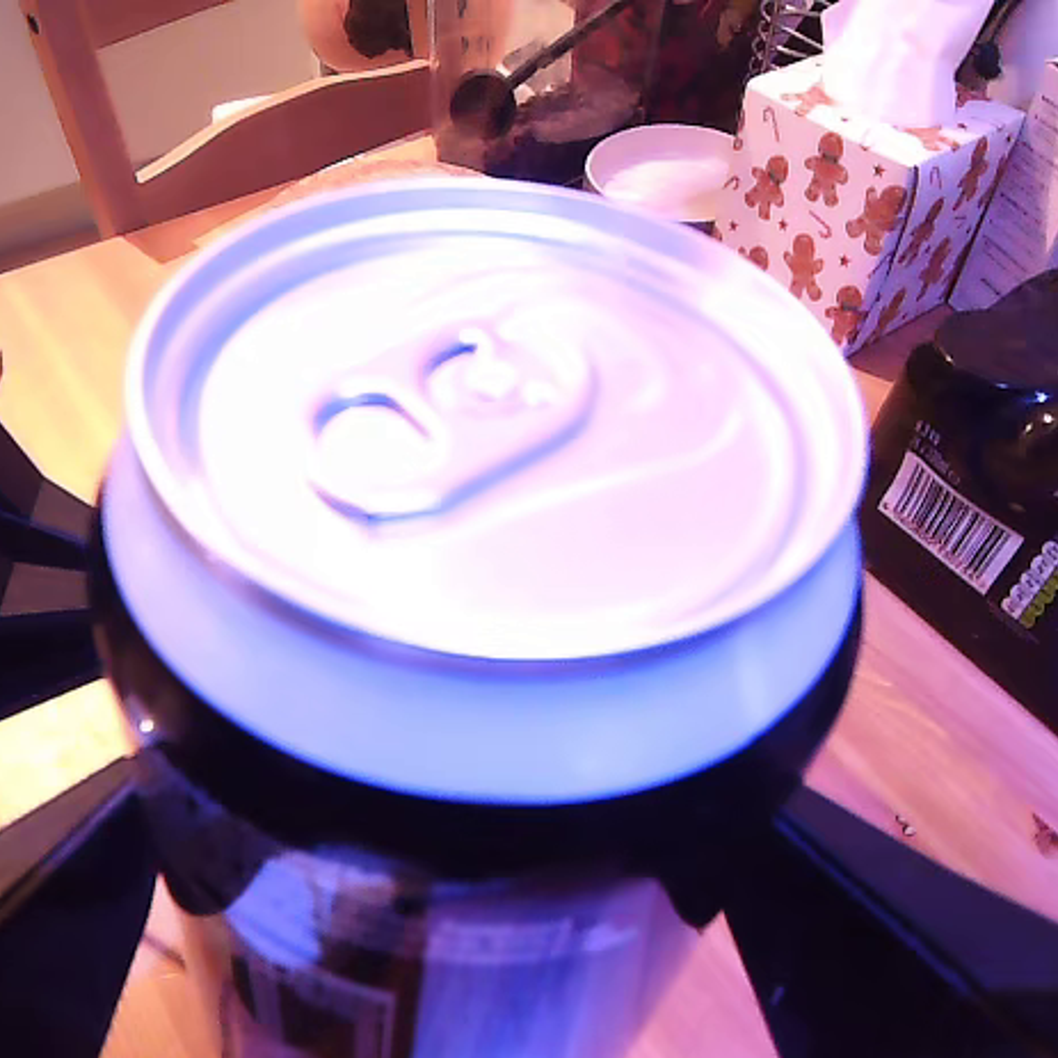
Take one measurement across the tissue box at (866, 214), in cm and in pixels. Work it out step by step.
Physical size ≈ 13.8 cm
Edges: (727, 181), (969, 239)
Size in pixels = √((969 - 727)² + (239 - 181)²) = 249 px
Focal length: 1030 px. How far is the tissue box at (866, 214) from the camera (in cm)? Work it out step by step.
Depth = focal length · physical size / size in pixels = 1030 · 13.8 / 249 = 57.1 cm
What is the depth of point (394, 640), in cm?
7.0
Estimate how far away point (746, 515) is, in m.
0.081
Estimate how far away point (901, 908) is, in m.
0.089
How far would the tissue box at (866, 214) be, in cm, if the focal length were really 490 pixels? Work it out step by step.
Depth = focal length · physical size / size in pixels = 490 · 13.8 / 249 = 27.2 cm
